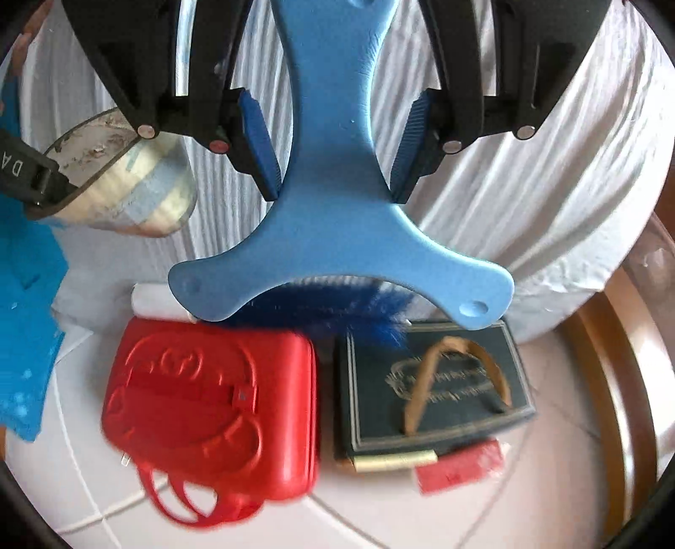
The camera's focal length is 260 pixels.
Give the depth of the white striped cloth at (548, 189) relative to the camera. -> About 20.0 centimetres.
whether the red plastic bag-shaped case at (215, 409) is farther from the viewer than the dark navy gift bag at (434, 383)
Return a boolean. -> False
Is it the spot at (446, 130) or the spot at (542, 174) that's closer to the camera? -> The spot at (446, 130).
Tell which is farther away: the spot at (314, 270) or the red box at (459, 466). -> The red box at (459, 466).
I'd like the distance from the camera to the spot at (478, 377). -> About 28.1 centimetres.
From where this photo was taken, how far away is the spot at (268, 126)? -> About 17.1 centimetres.
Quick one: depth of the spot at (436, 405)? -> About 25.7 centimetres.
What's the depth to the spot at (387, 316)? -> About 29.0 centimetres.
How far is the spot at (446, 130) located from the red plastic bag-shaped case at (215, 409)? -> About 29.5 centimetres.
